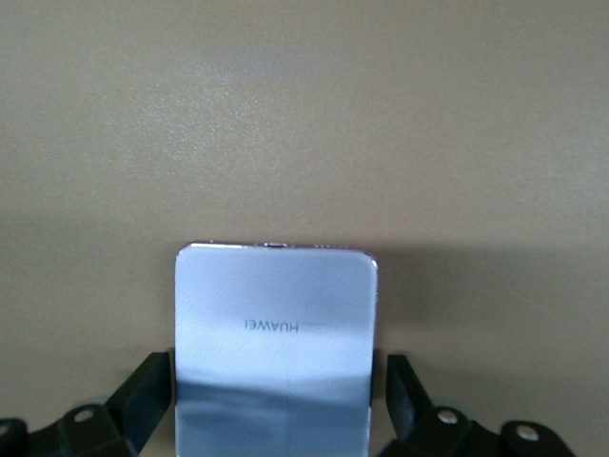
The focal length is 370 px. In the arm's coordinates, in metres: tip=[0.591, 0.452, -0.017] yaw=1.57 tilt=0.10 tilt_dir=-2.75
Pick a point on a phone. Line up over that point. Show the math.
Phone: at (276, 333)
Going straight down, the gripper lands at: (282, 364)
Error right in the image ~ 0.001 m
Error up in the image ~ 0.022 m
Image right, in the arm's axes = (cos(yaw), sin(yaw)) = (cos(1.57), sin(1.57)) = (0.001, 1.000)
Image up, in the arm's axes = (-sin(yaw), cos(yaw)) = (-1.000, 0.001)
Move = error right * image right + error up * image up = 0.001 * (0.001, 1.000) + 0.022 * (-1.000, 0.001) = (-0.022, 0.001) m
Goal = tip + move = (0.591, 0.452) + (-0.022, 0.001) = (0.569, 0.453) m
Length of the move = sqrt((-0.022)**2 + 0.001**2) = 0.022 m
Lined up before the move (within 0.02 m)? 0.022 >= 0.02, so no
